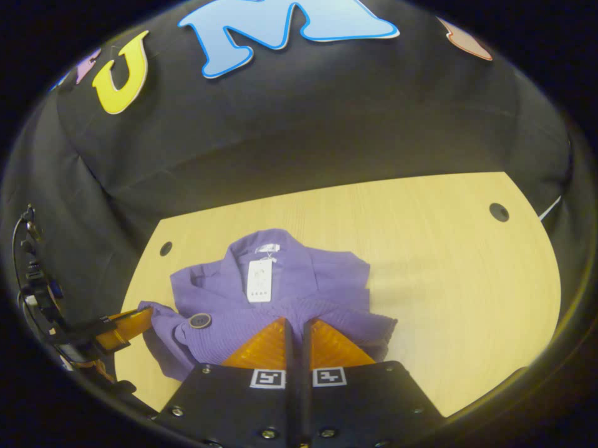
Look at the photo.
Of the spot at pixel (x=396, y=356) and the spot at pixel (x=223, y=154), the lower depth value goes to the spot at pixel (x=396, y=356).
From the viewpoint of this photo, the spot at pixel (x=257, y=252) is 0.378 metres away.
The spot at pixel (x=419, y=215) sits 0.339 metres from the camera.
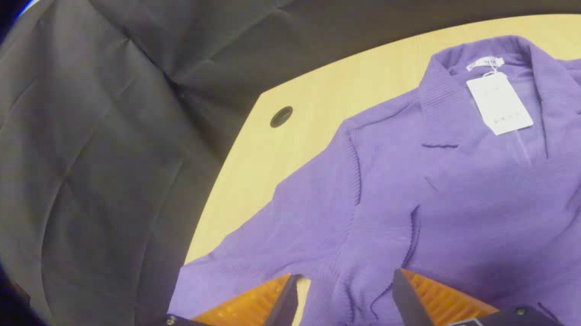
Of the spot at pixel (x=484, y=7) and the spot at pixel (x=165, y=189), the lower depth value goes to the spot at pixel (x=484, y=7).
From the viewpoint of this photo, the spot at pixel (x=412, y=105) is 0.243 metres away.
The spot at pixel (x=540, y=141) sits 0.123 metres from the camera.
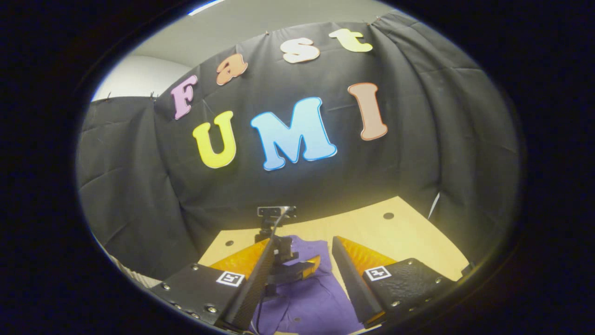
From the viewpoint of this photo, the spot at pixel (x=342, y=93) is 0.602 metres away.
The spot at pixel (x=220, y=70) sits 0.616 metres from the camera.
